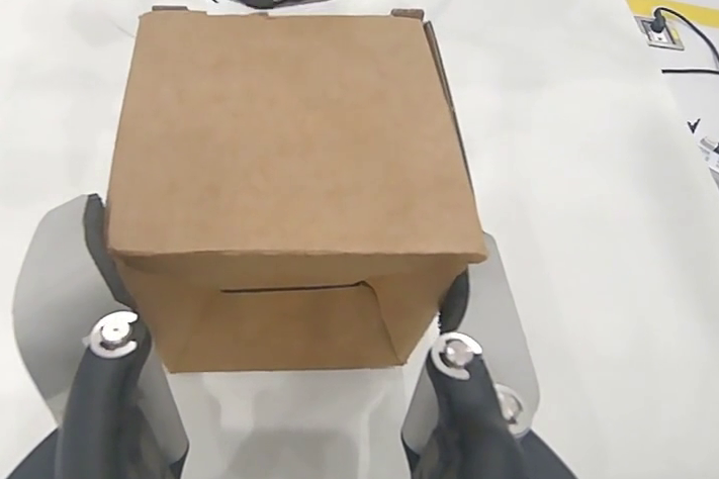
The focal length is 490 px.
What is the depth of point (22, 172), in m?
0.200
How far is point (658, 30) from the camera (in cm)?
130.8
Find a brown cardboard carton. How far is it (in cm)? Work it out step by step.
Pixel: (292, 198)
Endpoints: (108, 190), (471, 190)
Apparent span = 471 − 108 = 363 px
True span ≈ 7.8 cm
Depth = focal length × true span / apparent span = 490 × 7.8 / 363 = 10.5 cm
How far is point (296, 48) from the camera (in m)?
0.131
